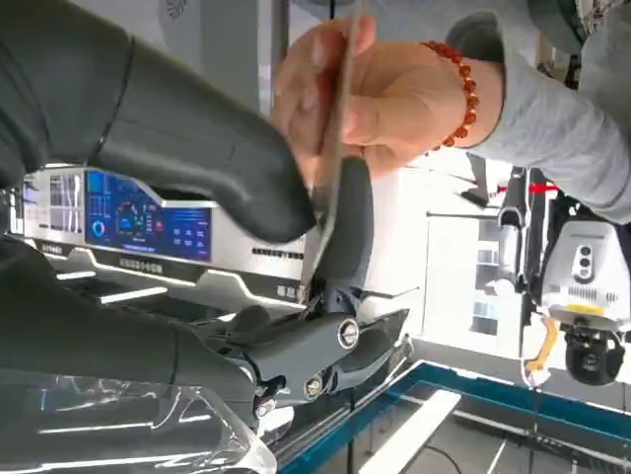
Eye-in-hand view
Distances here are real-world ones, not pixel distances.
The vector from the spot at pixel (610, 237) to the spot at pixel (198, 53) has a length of 1.45 m.
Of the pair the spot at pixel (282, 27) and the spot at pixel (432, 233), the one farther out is the spot at pixel (432, 233).
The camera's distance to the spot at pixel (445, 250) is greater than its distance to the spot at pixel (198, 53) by 4.88 m.
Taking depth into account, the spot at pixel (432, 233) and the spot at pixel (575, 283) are 4.57 m apart.
